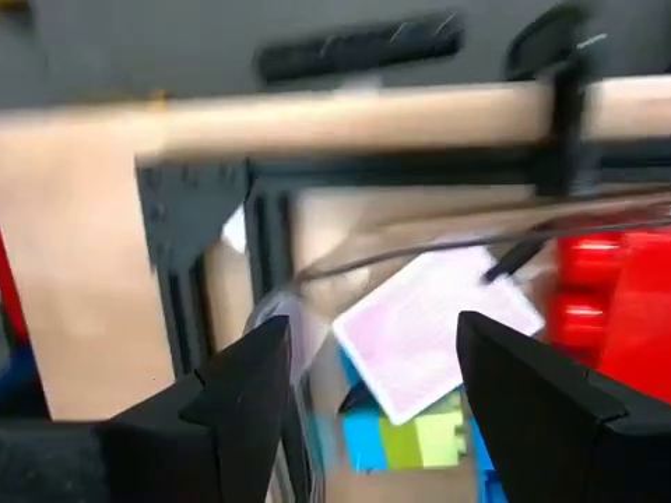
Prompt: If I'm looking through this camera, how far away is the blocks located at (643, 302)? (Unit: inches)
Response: That's 7.8 in.

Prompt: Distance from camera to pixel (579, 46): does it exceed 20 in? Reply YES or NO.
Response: NO

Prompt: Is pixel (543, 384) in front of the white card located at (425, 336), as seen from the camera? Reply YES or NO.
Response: YES

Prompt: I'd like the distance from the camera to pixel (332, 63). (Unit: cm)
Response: It's 27.2 cm away.

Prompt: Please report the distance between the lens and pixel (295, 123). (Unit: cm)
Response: The camera is 21.7 cm from pixel (295, 123).

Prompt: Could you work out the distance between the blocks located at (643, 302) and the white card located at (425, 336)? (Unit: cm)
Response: approx 9.9 cm

